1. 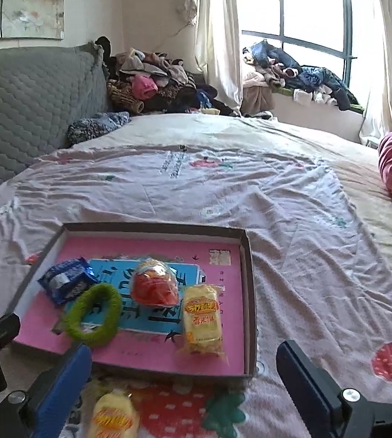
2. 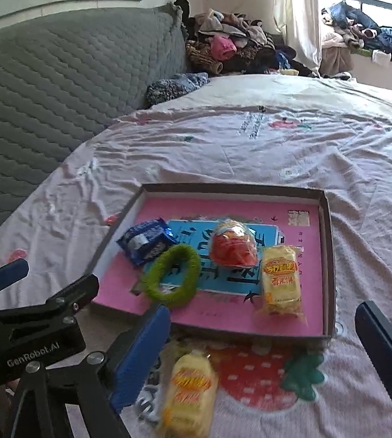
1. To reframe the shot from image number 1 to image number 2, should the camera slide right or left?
left
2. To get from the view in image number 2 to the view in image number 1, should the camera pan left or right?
right
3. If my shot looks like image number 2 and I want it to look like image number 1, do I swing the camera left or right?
right
